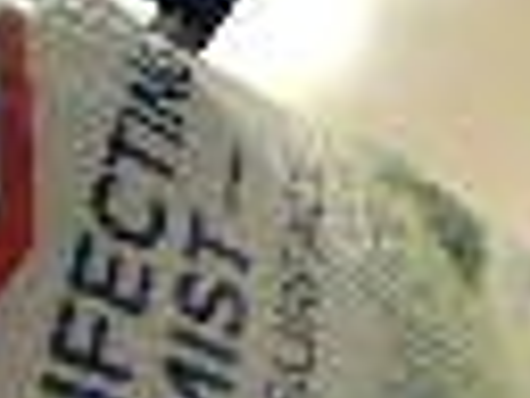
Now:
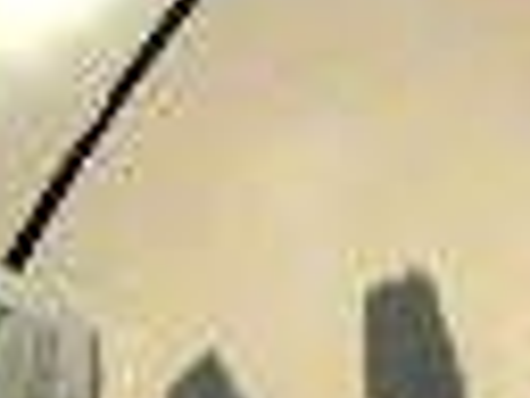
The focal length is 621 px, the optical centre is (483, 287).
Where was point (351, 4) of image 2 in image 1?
out of view
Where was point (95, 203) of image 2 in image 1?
out of view
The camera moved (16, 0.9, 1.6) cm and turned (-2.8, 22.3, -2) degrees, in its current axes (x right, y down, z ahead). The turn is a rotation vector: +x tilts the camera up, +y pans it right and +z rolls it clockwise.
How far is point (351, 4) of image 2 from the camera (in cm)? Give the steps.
Match in image 1: out of view, so can't triangulate
Estimated depth ≈ 19.9 cm
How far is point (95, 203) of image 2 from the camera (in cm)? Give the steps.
Match in image 1: out of view, so can't triangulate
Estimated depth ≈ 19.2 cm
